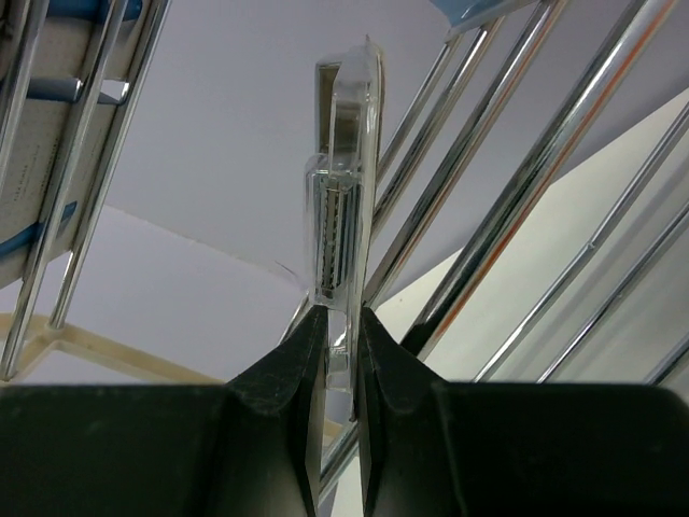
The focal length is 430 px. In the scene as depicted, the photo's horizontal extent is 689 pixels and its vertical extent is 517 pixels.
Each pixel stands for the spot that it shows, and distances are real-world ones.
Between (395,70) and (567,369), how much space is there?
28.5cm

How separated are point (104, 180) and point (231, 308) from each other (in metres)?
0.397

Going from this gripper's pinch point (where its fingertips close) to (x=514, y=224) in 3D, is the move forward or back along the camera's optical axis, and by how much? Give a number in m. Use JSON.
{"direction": "back", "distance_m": 0.033}

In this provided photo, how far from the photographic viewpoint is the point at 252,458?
4.6cm

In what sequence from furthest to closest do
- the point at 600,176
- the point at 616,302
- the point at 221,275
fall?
the point at 221,275, the point at 600,176, the point at 616,302

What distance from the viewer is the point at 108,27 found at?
0.653ft

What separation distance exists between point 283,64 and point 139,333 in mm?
411

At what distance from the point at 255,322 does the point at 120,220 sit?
25.8cm

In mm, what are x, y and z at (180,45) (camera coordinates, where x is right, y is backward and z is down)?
(-152, -394, -198)

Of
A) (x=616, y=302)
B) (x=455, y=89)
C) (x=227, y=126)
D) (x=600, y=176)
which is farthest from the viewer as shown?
(x=227, y=126)

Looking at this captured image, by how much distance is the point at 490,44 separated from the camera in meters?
0.203

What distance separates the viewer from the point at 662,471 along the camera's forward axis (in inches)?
1.14

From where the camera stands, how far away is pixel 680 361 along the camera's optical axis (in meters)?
0.237

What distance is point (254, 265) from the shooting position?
698mm

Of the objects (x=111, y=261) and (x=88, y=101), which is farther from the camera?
(x=111, y=261)

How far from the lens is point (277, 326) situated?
0.677m

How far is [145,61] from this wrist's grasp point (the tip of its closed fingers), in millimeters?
212

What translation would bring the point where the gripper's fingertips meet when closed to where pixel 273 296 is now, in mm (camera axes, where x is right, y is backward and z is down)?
(-109, -547, 46)

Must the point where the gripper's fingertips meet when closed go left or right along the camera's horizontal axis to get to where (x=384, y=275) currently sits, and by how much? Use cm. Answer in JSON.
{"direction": "right", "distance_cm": 2.1}

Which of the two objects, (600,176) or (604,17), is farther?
(600,176)

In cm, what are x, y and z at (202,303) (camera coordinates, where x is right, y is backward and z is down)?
(-21.1, -64.1, 7.0)

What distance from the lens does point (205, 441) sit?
0.032 metres

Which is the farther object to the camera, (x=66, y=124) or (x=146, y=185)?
(x=146, y=185)

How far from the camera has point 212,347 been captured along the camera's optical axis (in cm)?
61.9

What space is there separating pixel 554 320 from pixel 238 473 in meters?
0.351

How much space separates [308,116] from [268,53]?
0.074m

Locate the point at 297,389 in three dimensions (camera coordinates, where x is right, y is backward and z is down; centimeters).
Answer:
(-0.8, -7.6, 2.4)
